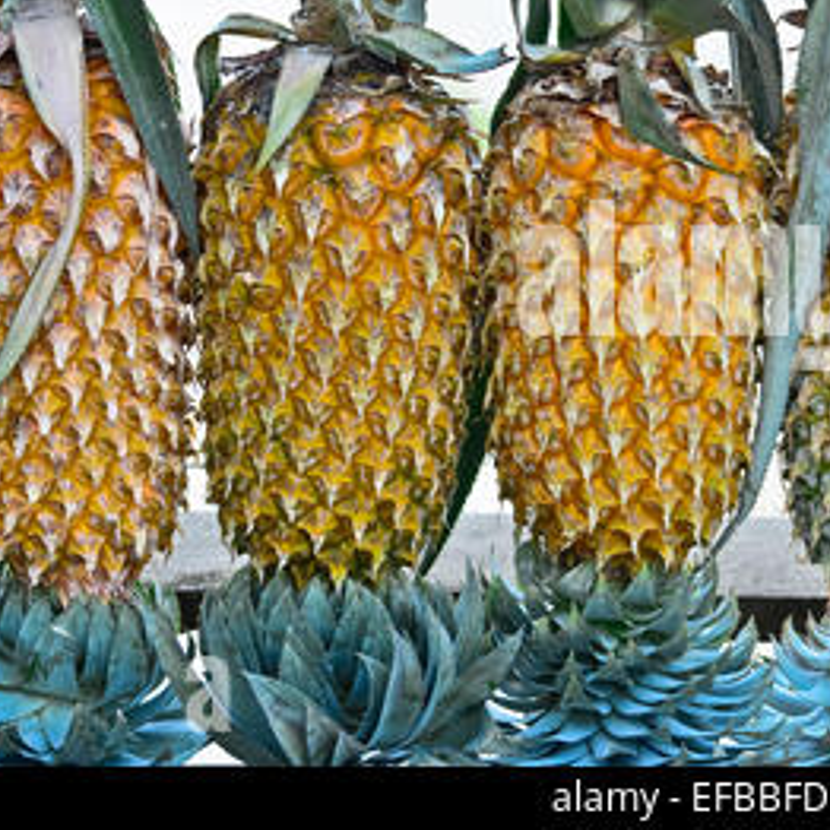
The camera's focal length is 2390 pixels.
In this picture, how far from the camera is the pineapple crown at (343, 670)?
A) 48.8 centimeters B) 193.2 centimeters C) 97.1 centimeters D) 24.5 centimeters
C
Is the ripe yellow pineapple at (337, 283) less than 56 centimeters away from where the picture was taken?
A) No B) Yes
A
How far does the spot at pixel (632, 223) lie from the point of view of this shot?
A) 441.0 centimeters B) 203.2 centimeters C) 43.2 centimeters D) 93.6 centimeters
D
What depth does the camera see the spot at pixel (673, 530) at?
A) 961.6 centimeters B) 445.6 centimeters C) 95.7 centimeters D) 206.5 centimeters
C
